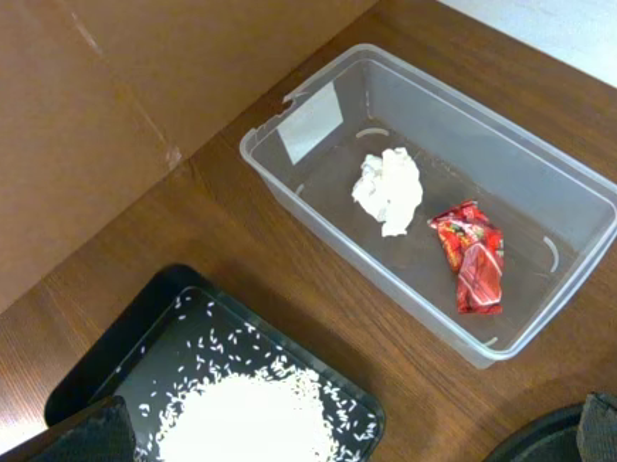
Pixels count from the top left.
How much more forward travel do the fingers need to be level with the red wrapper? Roughly 34.3 cm.
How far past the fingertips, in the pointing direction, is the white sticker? Roughly 44.6 cm.
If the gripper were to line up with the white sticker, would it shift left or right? Left.
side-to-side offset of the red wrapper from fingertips 10.5 cm to the right.
